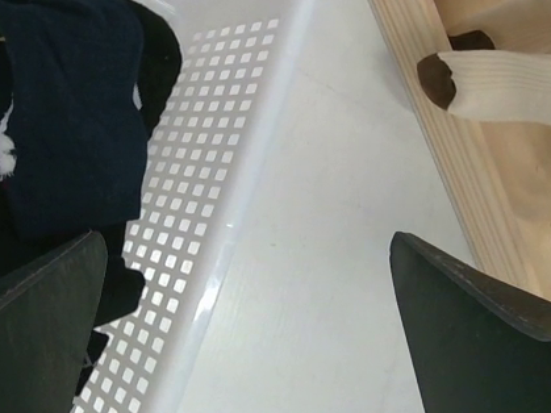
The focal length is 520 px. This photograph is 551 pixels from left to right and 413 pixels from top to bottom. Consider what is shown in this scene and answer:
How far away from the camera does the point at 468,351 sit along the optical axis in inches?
3.90

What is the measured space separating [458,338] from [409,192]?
0.395m

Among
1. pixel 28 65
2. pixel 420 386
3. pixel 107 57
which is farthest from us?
pixel 107 57

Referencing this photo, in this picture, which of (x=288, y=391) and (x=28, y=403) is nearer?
(x=28, y=403)

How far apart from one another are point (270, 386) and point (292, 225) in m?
0.125

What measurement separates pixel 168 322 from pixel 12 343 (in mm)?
170

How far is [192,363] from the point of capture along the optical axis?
25.2cm

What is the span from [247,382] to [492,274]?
11.41 inches

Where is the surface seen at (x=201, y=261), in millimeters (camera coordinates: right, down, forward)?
(-37, 27, 260)

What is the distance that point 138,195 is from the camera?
0.947 ft

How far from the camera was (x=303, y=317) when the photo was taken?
1.383 feet

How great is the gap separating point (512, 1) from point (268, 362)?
13.84 inches

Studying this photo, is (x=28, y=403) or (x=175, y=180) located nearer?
(x=28, y=403)

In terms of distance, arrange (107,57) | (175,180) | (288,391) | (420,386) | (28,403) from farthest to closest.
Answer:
(288,391)
(175,180)
(107,57)
(420,386)
(28,403)

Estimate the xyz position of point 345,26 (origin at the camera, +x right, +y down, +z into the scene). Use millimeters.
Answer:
(59, -153, 437)

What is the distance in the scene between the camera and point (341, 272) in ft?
1.452

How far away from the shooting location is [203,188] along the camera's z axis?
278 mm

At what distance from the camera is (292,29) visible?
0.279m

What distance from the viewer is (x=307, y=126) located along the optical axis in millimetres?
416

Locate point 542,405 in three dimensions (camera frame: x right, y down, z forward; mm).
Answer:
(38, 28, 75)

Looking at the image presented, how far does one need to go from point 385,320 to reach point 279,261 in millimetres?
133

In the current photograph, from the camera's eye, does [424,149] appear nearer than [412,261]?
No

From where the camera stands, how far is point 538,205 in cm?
60.4
